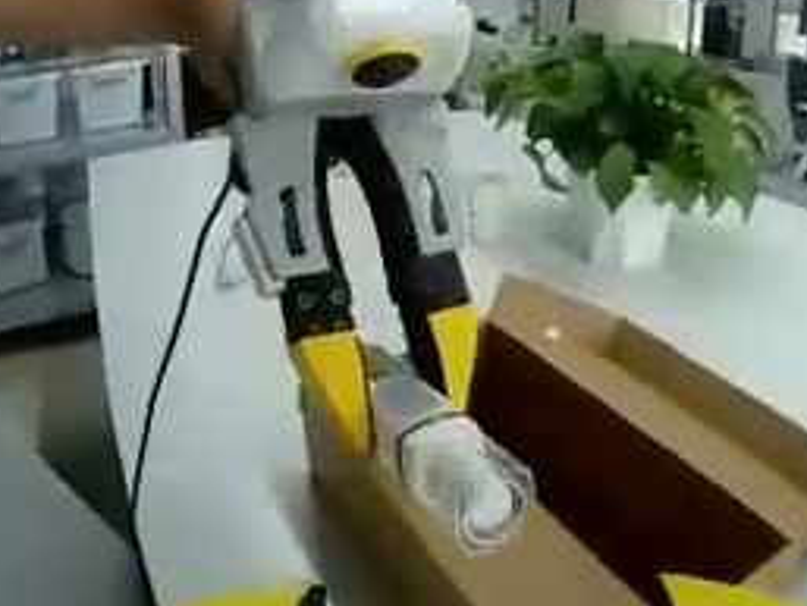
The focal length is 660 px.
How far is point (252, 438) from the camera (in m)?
0.502
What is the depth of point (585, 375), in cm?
51.4
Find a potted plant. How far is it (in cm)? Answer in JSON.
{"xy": [660, 136], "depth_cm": 74.7}
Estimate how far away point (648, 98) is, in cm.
73.4
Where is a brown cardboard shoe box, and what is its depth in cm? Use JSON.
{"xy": [670, 472], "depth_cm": 35.8}
